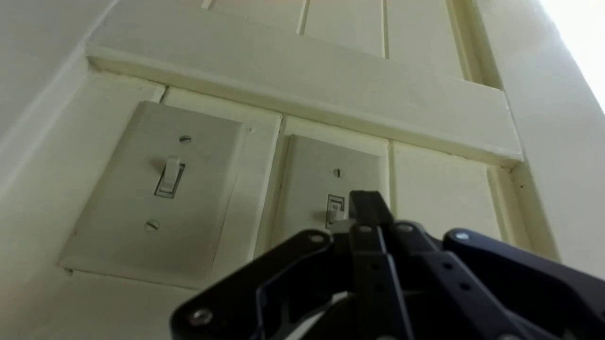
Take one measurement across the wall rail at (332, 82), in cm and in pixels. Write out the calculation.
Real size ≈ 31.8 cm
Endpoints: (100, 26), (514, 126)
Size in the image = √((514 - 100)² + (126 - 26)²) = 426 px
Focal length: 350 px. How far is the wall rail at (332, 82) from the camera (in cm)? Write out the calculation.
Depth = focal length × real size / size in the image = 350 × 31.8 / 426 = 26.1 cm
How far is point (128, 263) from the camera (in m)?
0.169
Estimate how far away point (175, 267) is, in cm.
17.3
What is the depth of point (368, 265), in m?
0.098
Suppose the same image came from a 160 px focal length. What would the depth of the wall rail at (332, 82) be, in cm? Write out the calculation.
Depth = focal length × real size / size in the image = 160 × 31.8 / 426 = 11.9 cm
